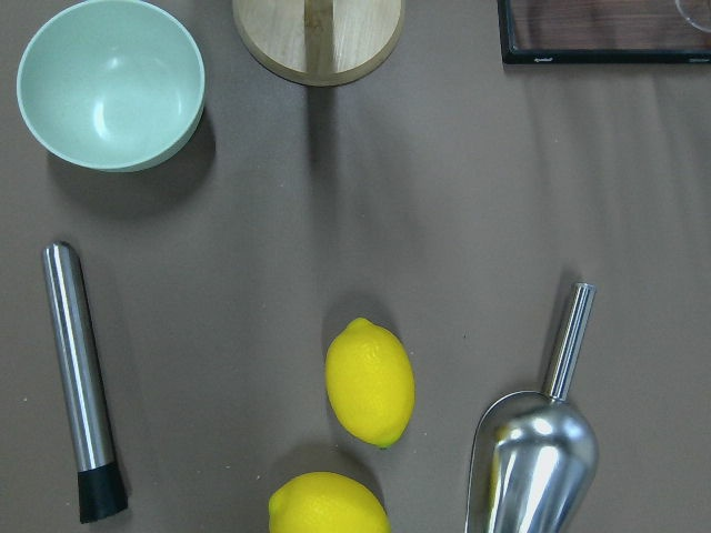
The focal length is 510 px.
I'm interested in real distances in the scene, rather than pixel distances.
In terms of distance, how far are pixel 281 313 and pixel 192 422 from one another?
10.7 cm

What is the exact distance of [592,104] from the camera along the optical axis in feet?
1.504

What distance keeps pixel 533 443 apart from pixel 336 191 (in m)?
0.253

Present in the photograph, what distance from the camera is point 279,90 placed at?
442 mm

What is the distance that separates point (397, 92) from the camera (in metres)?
0.448

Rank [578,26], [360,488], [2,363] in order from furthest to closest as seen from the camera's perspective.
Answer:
[578,26] → [2,363] → [360,488]

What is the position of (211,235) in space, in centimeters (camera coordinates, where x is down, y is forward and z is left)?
(-2.4, 42.0, 11.9)

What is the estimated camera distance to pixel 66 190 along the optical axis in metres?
0.418

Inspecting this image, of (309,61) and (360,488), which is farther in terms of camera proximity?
(309,61)

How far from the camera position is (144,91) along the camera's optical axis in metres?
0.425

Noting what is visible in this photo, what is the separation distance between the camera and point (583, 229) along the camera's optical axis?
1.446 feet

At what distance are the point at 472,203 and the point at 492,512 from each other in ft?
0.804

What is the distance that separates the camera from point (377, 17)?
446 mm

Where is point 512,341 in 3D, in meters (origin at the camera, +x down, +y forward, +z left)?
(0.063, 0.423, -0.128)

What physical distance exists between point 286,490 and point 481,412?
16.4 cm

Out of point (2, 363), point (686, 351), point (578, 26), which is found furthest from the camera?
point (578, 26)

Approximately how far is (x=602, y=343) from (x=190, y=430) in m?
0.340

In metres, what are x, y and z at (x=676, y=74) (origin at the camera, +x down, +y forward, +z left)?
(-0.174, 0.468, -0.292)

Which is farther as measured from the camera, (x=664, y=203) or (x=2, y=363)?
(x=664, y=203)

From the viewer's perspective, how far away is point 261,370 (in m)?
0.407

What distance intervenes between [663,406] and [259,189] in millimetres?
380

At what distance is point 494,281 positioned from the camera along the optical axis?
16.91 inches

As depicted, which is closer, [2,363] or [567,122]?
[2,363]
